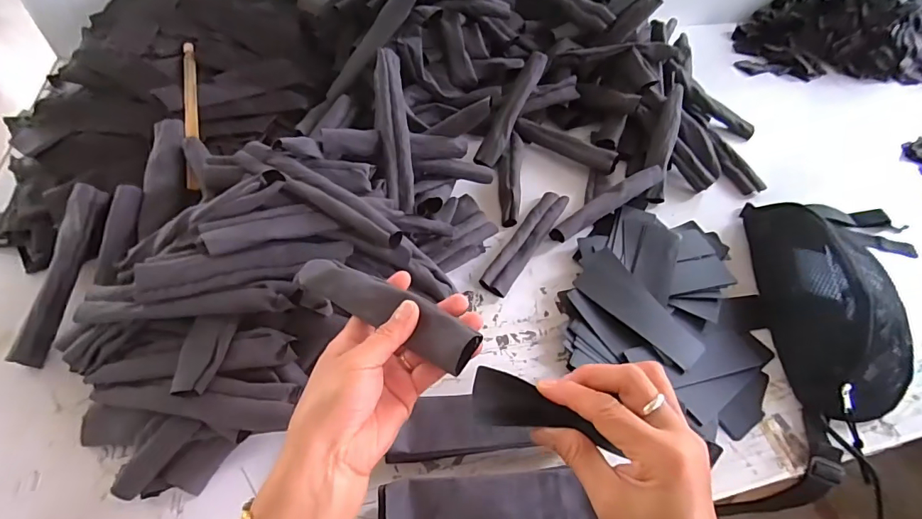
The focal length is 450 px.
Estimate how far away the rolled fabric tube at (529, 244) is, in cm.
56.7
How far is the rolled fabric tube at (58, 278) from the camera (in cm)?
44.8
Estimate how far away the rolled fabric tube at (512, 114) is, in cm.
66.5
